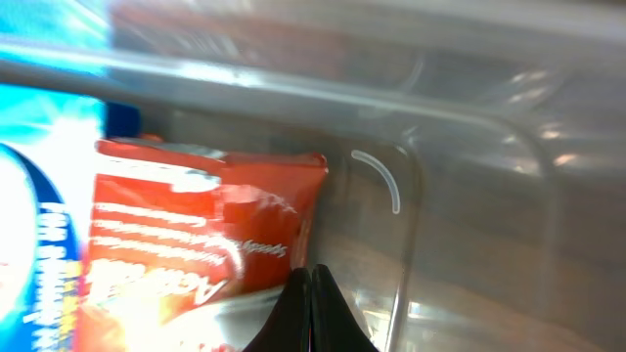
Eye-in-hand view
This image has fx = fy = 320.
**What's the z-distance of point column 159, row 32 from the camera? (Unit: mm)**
126 mm.

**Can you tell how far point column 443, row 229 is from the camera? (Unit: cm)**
13.6 cm.

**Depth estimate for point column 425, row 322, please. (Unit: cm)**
13.9 cm.

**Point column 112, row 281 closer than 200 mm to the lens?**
Yes.

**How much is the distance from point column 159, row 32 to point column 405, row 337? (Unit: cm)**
16.5 cm.

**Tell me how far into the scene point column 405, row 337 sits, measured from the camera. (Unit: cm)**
13.9 cm.

